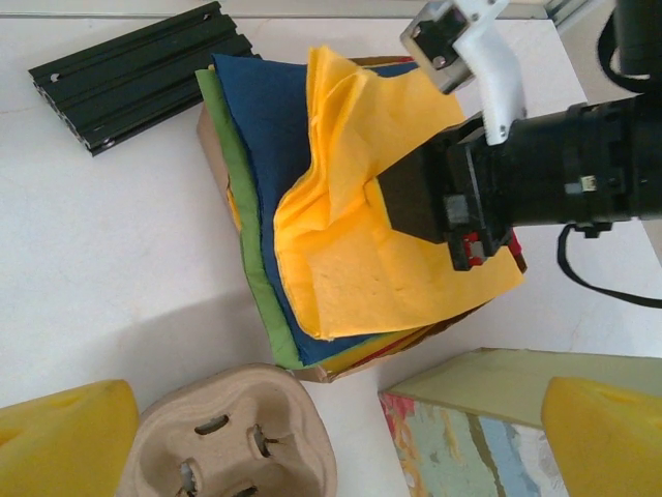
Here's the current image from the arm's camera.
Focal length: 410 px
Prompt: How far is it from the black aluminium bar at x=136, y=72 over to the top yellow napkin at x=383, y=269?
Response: approximately 22.0 centimetres

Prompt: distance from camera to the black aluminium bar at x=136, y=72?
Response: approximately 28.4 centimetres

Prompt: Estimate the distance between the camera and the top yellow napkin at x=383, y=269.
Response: approximately 25.9 centimetres

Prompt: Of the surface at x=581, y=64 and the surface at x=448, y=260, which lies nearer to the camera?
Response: the surface at x=448, y=260

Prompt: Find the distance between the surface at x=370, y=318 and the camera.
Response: approximately 24.9 centimetres

